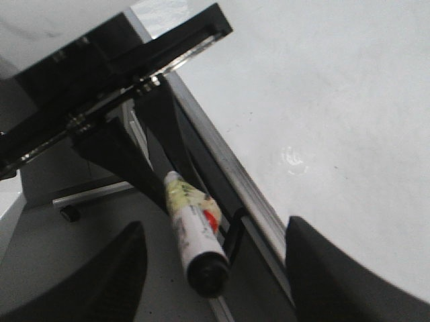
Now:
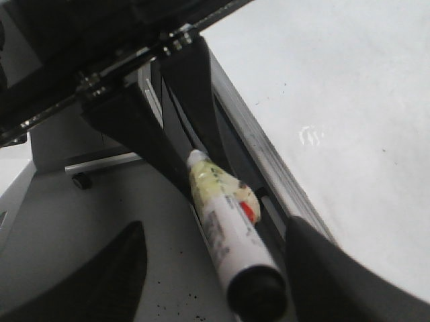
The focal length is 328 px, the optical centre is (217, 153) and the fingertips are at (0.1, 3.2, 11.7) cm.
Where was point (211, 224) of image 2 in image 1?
[178, 228]
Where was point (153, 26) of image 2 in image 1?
[126, 74]
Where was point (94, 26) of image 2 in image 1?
[77, 81]
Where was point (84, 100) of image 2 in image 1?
[73, 135]
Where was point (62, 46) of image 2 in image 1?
[51, 97]
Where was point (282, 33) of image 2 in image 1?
[246, 68]
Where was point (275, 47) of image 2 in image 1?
[241, 81]
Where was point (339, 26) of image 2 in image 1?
[292, 61]
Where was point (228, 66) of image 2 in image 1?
[201, 98]
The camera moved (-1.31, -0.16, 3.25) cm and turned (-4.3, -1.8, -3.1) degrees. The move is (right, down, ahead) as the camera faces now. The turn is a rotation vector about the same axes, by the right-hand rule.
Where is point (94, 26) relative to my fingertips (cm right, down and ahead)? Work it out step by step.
Match in image 1: (77, 81)
Lens distortion: small
Without the rotation = (77, 81) rotated by (4.3, 1.8, 3.1) degrees = (91, 49)
Disparity in y = 49 - 26 = 23 px
Pixels from centre = 49 - 153 = -104 px
Depth = (focal length * move down - pixels from centre * move ahead) / disparity = (328 * (-0.16) - (-104) * 3.25) / 23 = (-52.48 - (-338)) / 23 = 285.52 / 23 = 12.4 cm
Right of the camera = (x - centre x) * depth / focal length = (94 - 217) * 12.4 / 328 = -4.7 cm
Down from the camera = (y - centre y) * depth / focal length = (26 - 153) * 12.4 / 328 = -4.8 cm
Offset = (right, down, depth) - fingertips = (-4.7, -4.8, 12.4) - (0.1, 3.2, 11.7) = (-4.8, -8.0, 0.7) cm
Is that point where the fingertips would close? no
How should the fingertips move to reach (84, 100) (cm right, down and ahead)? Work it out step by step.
Match in image 1: (73, 135)
Lens distortion: small
Without the rotation = (73, 135) rotated by (4.3, 1.8, 3.1) degrees = (86, 103)
Disparity in y = 103 - 100 = 3 px, too small to triangulate
Depth by eye ≈ 13.3 cm
Right of the camera = (x - centre x) * depth / focal length = (84 - 217) * 13.3 / 328 = -5.4 cm
Down from the camera = (y - centre y) * depth / focal length = (100 - 153) * 13.3 / 328 = -2.1 cm
Offset = (right, down, depth) - fingertips = (-5.4, -2.1, 13.3) - (0.1, 3.2, 11.7) = (-5.5, -5.3, 1.6) cm
Is that point where the fingertips would close? no
